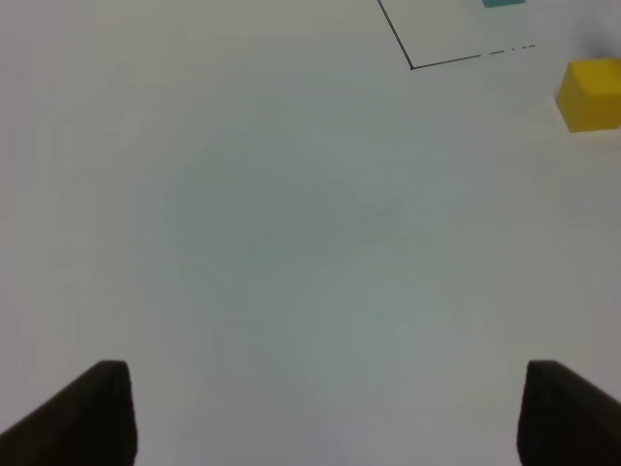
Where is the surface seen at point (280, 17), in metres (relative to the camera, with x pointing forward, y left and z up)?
(0.601, 0.036, 0.222)

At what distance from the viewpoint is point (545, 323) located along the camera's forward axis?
37.6 cm

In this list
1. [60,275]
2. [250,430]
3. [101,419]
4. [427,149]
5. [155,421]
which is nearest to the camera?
[101,419]

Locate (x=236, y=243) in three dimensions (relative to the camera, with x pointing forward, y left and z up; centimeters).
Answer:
(41.8, 5.7, -0.5)

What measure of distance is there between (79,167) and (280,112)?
6.69 inches

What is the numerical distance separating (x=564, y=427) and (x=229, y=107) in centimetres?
45.8

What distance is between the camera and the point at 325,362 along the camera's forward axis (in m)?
0.359

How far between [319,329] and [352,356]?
1.09 inches

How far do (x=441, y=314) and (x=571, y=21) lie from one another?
0.381 meters

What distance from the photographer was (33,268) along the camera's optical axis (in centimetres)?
40.5

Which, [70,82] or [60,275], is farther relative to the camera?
[70,82]

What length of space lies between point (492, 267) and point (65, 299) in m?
0.286

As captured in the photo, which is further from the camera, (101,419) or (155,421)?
(155,421)

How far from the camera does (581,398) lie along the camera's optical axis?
101 mm

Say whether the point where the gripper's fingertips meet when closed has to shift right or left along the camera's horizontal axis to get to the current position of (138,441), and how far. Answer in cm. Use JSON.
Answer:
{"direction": "left", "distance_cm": 3.5}

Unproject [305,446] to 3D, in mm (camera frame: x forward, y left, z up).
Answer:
(327, 6, -116)

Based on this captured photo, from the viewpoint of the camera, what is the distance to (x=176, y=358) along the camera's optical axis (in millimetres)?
361

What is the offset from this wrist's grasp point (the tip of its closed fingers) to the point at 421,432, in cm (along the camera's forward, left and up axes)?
(20.8, -5.6, -7.9)

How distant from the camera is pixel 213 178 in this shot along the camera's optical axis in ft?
1.505

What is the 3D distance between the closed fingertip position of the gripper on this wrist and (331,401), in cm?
22.9

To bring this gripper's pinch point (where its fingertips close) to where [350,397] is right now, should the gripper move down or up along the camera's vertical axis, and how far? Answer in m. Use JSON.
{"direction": "down", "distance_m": 0.064}

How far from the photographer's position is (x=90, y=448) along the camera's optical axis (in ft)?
0.288

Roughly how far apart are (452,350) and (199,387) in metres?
0.155

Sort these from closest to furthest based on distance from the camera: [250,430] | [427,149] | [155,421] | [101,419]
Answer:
[101,419], [155,421], [250,430], [427,149]

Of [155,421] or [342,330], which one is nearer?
[155,421]

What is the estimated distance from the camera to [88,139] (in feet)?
1.598

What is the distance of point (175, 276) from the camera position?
0.400 m
